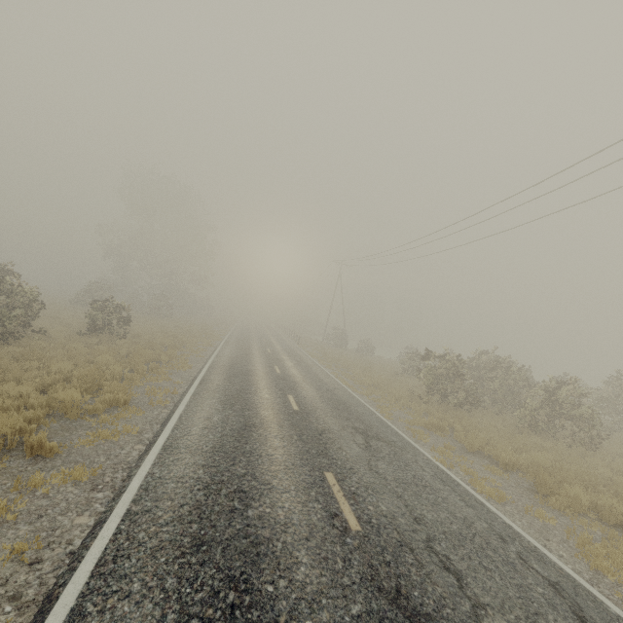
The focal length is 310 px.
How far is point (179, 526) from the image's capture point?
177 inches

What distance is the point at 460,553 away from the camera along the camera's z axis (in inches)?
196

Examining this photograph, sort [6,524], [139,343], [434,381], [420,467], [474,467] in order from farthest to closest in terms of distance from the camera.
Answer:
[139,343] → [434,381] → [474,467] → [420,467] → [6,524]

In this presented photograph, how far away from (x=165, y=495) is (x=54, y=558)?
4.93 feet

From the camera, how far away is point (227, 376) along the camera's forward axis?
1390 cm

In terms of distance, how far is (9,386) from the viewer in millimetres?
8234

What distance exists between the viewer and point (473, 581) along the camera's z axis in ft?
14.5

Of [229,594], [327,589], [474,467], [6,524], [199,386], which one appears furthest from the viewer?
[199,386]

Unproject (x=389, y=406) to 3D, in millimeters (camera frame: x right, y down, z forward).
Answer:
(3644, 4413, 14484)

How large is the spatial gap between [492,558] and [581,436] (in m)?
13.3

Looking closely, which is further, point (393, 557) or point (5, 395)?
point (5, 395)

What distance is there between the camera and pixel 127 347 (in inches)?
624

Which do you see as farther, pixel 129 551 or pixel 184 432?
pixel 184 432

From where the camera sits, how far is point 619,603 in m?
4.88

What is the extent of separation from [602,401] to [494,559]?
18209mm

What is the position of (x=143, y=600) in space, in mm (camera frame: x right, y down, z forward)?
(-1805, 3102, 3348)

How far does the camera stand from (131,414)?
28.0 feet

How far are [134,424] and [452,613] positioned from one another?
7.48 meters

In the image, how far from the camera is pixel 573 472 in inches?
369

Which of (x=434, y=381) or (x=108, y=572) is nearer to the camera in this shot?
(x=108, y=572)

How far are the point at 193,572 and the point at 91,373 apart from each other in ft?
25.6
